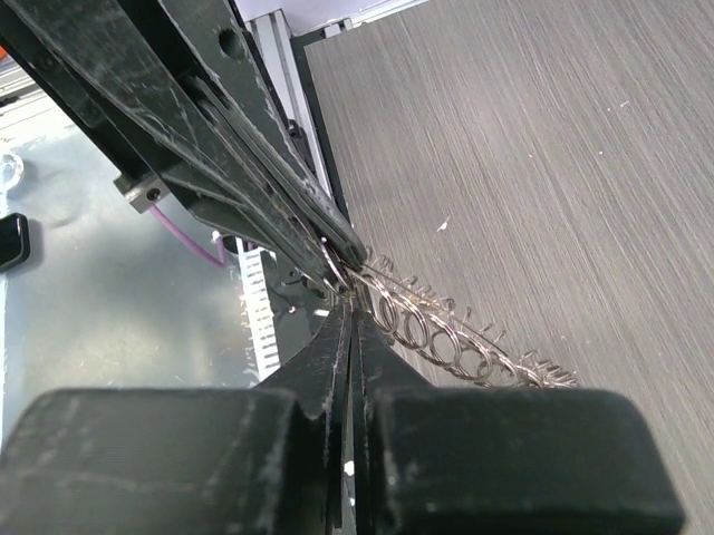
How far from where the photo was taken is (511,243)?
46.3 cm

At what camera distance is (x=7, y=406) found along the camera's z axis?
1.741ft

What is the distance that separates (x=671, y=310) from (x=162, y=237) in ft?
1.88

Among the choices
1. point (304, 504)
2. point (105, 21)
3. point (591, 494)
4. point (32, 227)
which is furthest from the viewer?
point (32, 227)

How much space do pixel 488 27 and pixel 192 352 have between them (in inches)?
21.25

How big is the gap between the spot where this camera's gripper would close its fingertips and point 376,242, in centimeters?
35.0

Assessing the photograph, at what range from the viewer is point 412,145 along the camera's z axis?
0.52m

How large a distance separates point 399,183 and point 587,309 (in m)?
0.24

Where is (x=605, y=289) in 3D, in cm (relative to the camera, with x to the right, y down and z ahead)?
(24.5, 2.2, 43.0)

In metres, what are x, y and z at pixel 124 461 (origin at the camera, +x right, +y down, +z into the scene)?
(-0.017, 0.014, 0.031)

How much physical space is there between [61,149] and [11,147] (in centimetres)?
9.6

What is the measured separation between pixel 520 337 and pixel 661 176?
226mm

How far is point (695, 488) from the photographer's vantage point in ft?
1.21

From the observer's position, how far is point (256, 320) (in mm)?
496

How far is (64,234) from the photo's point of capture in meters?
0.59

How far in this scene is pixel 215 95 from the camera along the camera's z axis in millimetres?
137

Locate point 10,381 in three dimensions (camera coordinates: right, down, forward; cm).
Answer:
(-43.5, 14.4, 54.0)

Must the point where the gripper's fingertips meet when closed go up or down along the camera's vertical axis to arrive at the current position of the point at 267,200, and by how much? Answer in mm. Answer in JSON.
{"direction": "up", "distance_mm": 40}

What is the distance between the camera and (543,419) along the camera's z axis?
0.109ft

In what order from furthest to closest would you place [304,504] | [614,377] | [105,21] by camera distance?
1. [614,377]
2. [105,21]
3. [304,504]

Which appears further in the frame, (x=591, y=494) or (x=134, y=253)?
(x=134, y=253)

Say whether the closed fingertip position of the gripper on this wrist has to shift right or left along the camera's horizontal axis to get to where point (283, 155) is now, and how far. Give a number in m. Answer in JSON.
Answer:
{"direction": "left", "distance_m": 0.021}

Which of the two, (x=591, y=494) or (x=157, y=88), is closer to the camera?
(x=591, y=494)

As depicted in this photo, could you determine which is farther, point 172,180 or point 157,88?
point 172,180

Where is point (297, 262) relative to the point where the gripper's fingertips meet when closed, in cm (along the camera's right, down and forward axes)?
(-1.8, -2.0, 0.2)

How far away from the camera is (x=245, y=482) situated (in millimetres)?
30

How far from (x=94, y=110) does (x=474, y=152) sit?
429 mm
